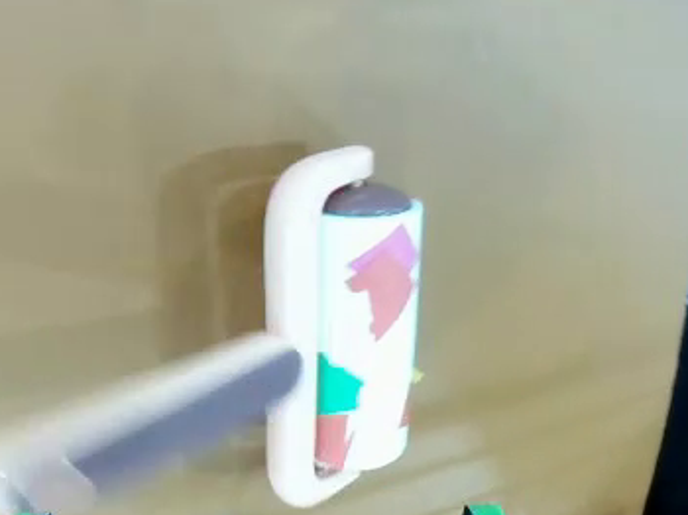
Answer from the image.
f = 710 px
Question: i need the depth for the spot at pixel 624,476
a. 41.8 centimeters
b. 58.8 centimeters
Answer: a

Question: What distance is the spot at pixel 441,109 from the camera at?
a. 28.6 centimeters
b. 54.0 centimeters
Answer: a

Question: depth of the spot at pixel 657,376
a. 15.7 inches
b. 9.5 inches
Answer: a

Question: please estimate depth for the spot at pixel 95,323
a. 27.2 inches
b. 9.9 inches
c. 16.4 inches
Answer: b

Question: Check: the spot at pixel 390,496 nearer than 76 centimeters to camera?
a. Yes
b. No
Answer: a

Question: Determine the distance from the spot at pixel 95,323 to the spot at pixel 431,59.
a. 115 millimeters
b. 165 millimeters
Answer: b

